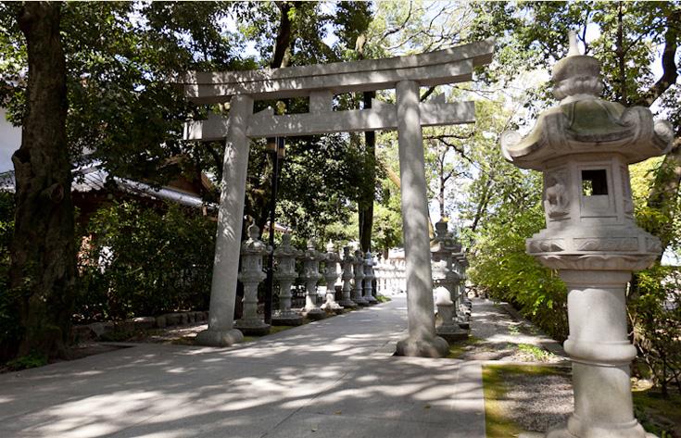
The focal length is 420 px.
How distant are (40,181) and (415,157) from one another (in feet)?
17.3

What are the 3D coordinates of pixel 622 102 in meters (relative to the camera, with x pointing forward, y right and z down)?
(6.12, 4.10, -1.70)

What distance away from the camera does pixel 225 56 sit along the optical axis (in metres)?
9.40

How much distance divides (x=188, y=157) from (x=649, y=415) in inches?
349

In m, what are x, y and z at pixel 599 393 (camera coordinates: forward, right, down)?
(2.70, 1.66, 1.12)

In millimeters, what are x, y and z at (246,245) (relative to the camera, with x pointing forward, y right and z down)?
(8125, -1809, 519)

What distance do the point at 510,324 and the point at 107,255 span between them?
343 inches

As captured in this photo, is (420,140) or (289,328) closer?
(420,140)

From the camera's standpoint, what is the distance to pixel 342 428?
10.8ft

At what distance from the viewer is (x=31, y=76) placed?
19.0ft

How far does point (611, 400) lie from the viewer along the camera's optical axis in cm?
267

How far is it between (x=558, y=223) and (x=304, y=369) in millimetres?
3594

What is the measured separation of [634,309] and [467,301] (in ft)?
26.0

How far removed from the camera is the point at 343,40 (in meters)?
11.4

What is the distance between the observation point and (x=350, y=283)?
14844mm

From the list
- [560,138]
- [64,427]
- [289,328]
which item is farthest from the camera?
[289,328]

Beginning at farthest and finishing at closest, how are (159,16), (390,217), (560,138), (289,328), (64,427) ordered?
(390,217) > (289,328) > (159,16) > (64,427) > (560,138)

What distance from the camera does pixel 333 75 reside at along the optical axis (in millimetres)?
6934

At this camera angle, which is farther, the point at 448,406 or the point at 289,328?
the point at 289,328

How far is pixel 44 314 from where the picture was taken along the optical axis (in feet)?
18.2

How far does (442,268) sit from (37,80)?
22.4 ft

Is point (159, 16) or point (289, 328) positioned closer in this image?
point (159, 16)

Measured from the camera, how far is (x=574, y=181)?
9.69 ft
